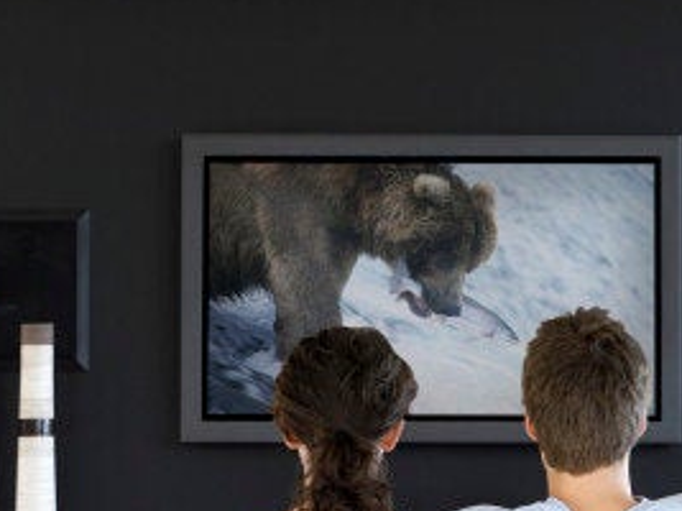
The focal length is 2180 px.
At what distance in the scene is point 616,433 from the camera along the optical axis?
2.41 metres

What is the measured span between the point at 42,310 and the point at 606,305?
4.52 ft

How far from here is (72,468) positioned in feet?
17.7

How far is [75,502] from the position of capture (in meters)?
5.40

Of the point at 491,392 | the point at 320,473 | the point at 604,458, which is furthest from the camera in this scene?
the point at 491,392

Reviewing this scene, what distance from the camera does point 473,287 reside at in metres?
5.27

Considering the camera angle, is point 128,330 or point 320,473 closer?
point 320,473

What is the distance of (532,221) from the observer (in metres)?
5.27

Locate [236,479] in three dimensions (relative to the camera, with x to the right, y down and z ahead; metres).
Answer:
(-0.26, 0.55, 5.35)

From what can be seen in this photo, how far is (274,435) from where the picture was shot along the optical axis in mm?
5281

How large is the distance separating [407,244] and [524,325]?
0.35 metres

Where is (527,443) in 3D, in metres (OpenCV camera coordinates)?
(0.45, 0.45, 5.26)

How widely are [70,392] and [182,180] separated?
59 centimetres

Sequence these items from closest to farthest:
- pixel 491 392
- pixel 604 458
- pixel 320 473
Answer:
pixel 604 458 < pixel 320 473 < pixel 491 392

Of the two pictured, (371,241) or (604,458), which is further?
(371,241)

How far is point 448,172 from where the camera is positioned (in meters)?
5.29

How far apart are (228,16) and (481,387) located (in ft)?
3.63

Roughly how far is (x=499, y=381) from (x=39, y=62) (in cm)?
138

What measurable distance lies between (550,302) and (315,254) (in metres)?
0.58

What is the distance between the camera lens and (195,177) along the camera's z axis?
17.4ft

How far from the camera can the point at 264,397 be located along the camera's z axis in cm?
531

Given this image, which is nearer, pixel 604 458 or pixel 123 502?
pixel 604 458

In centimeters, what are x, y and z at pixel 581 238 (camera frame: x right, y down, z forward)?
(58, -4, 526)
